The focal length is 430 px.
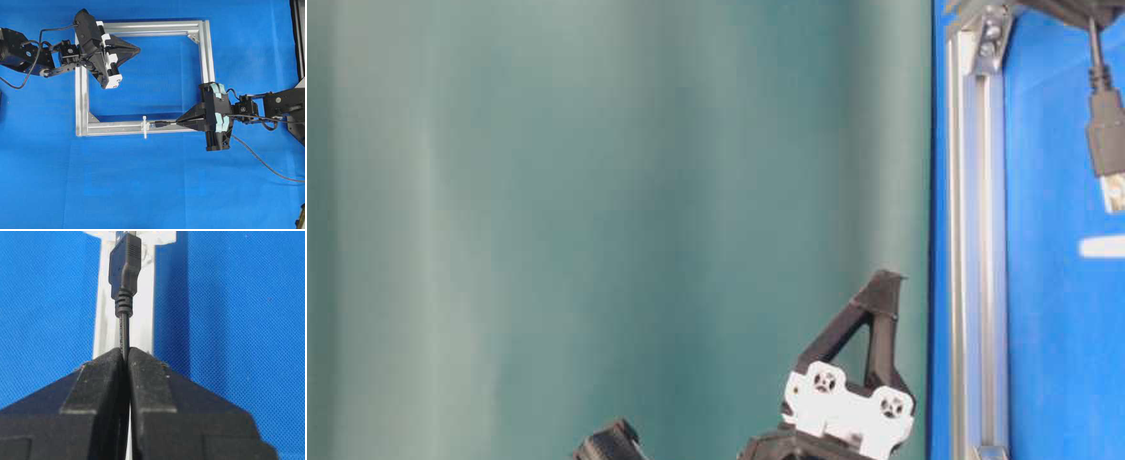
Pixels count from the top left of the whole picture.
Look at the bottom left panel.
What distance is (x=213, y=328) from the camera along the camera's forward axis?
0.811 feet

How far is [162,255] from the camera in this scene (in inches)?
10.35

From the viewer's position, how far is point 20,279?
248mm

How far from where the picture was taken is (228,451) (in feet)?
0.255

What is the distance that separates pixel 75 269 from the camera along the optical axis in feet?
0.832

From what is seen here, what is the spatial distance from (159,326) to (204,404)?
0.496 feet

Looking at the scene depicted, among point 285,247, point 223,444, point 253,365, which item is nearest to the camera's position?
point 223,444

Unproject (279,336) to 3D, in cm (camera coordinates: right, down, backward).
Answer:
(7.2, -0.5, -24.9)

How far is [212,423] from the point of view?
0.086 m

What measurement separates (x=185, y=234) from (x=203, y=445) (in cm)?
20.9

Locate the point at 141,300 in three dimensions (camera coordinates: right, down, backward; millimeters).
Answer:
(-6, -23, -218)

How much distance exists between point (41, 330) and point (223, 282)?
11.0cm

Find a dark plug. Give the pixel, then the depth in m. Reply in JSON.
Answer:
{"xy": [124, 265], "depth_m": 0.147}

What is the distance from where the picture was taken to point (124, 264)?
0.147 meters

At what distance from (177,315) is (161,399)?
0.506ft

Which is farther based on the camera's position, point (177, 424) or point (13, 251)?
point (13, 251)

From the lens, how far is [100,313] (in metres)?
0.213

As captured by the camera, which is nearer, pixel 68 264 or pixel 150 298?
pixel 150 298
